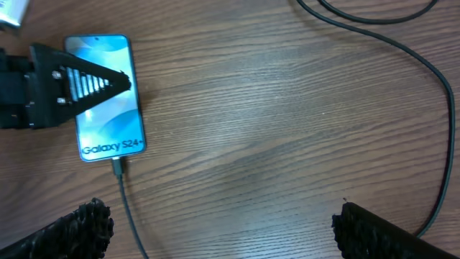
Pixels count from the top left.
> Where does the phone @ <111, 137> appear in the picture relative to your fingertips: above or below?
Above.
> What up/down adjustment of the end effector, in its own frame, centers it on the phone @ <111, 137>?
Down by 6.5 centimetres.
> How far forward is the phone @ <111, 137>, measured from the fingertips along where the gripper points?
19.9 centimetres.
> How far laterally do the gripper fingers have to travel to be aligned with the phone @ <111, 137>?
Left by 15.4 centimetres.
